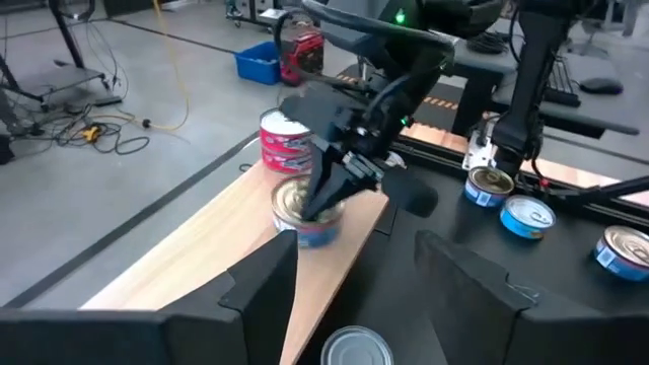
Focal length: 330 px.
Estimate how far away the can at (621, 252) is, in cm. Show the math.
Physical size ≈ 8.9 cm
Endpoints: (621, 226), (621, 277)
Size in pixels = 277 - 226 = 51 px
Depth = focal length × physical size / size in pixels = 330 × 8.9 / 51 = 57.6 cm
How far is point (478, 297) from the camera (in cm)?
6.9
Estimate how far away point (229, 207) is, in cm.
40.9
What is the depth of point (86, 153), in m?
2.10
